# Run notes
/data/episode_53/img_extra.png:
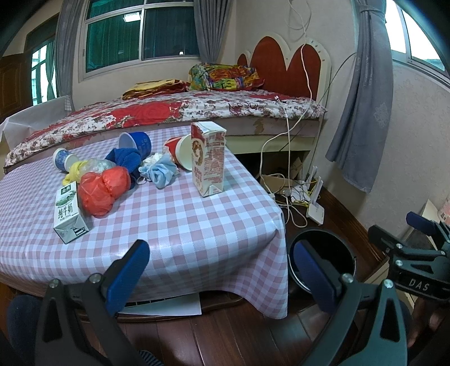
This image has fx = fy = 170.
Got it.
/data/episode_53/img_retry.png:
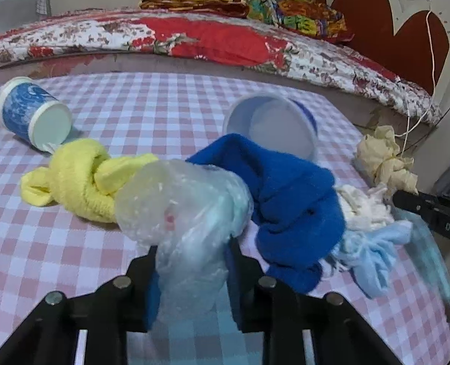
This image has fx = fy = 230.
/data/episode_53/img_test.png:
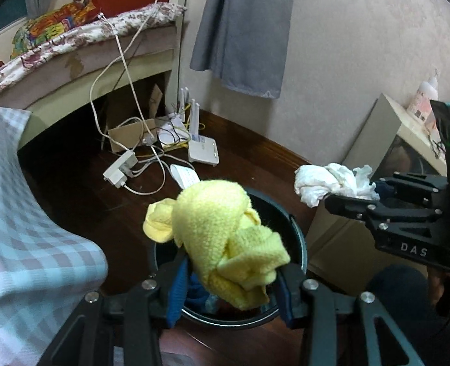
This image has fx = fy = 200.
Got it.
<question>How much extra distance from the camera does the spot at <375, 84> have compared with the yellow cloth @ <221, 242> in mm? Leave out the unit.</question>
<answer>317</answer>
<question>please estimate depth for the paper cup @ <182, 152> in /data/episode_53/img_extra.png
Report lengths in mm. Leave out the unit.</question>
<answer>320</answer>
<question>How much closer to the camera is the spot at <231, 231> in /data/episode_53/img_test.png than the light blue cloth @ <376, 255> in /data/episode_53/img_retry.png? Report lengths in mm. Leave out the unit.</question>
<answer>42</answer>
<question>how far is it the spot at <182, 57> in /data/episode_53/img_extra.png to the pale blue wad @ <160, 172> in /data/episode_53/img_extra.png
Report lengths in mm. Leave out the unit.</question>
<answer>2229</answer>
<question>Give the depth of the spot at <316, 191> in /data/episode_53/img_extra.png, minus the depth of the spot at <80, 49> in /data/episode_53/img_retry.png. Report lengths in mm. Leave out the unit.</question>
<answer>575</answer>
